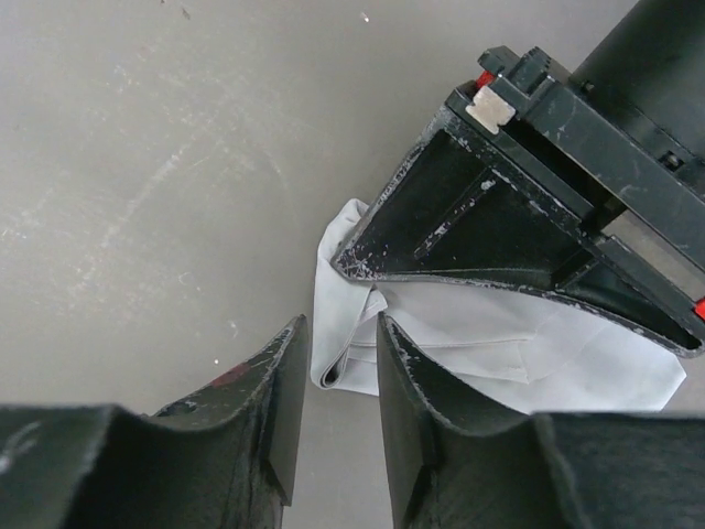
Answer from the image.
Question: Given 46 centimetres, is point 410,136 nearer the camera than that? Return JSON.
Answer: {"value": true}

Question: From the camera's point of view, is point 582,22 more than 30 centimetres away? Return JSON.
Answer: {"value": false}

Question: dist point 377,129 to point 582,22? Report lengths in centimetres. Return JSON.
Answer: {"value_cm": 11.3}

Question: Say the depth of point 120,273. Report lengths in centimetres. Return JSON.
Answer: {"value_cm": 16.6}

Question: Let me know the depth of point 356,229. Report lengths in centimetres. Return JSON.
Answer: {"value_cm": 16.3}

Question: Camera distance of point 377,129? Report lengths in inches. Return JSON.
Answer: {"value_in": 7.2}

